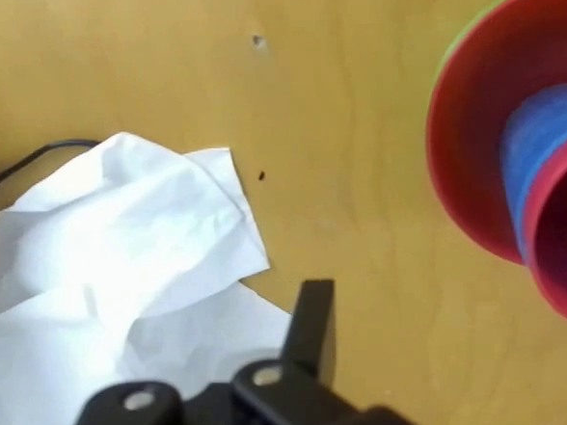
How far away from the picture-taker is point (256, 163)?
0.34m

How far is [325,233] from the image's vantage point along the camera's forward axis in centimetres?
35.0

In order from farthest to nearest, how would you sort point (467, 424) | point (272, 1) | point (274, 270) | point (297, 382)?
point (467, 424), point (274, 270), point (272, 1), point (297, 382)

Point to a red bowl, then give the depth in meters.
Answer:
(473, 143), 0.299 meters

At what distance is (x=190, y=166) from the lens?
1.108 ft

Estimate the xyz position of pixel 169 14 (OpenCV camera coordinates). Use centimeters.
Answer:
(-4.8, -8.6, 32.0)

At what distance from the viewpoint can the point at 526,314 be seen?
35.6 centimetres

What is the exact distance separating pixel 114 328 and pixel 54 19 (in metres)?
0.14

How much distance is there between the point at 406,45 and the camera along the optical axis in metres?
0.31

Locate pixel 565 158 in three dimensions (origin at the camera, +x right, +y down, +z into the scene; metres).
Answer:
(0.087, -0.017, 0.209)

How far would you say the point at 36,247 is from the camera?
1.118 feet

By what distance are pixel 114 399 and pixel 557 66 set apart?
251 millimetres

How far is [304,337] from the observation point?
0.13 m

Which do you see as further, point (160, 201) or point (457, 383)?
point (457, 383)

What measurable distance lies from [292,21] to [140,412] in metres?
0.24

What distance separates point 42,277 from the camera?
12.90 inches

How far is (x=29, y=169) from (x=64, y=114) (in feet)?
0.11

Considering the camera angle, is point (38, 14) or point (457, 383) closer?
point (38, 14)
